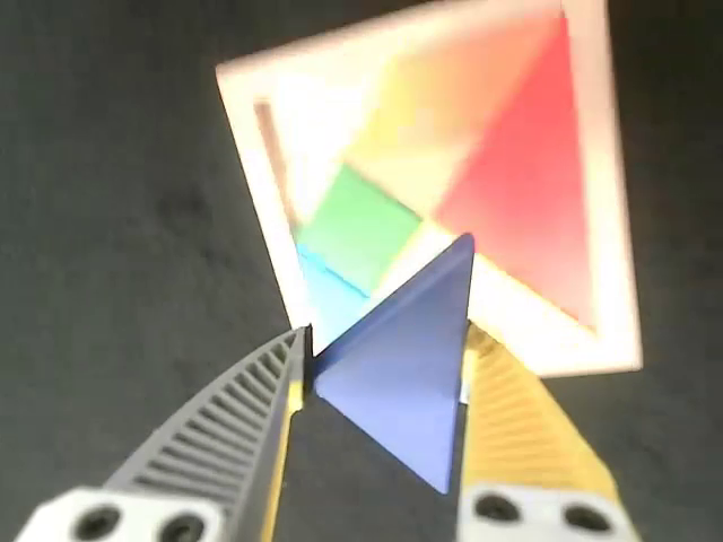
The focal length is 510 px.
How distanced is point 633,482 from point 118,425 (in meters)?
0.229

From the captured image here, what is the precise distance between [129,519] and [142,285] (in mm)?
161

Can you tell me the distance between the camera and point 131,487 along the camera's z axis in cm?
7.8

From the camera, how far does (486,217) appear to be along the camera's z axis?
6.60 inches

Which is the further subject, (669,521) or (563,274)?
(669,521)

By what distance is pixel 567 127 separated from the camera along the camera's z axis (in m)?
0.153

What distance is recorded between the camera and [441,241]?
0.175 meters

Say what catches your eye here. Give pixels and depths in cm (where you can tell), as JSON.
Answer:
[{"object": "green square", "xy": [359, 226], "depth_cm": 18.2}, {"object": "dark blue triangle", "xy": [401, 385]}]

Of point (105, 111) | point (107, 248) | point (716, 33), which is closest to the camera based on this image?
point (716, 33)

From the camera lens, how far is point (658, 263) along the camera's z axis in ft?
0.541

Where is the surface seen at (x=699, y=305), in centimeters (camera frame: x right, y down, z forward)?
(11.3, 1.3, 16.7)

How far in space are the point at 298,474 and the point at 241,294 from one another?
0.301 feet

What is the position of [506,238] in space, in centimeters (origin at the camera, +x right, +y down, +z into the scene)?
(5.1, -0.9, 16.8)

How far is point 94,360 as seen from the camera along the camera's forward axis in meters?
0.241

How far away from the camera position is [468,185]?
0.166 meters

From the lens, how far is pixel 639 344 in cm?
17.6

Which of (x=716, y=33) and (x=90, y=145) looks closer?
(x=716, y=33)

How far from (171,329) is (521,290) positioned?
0.145 m
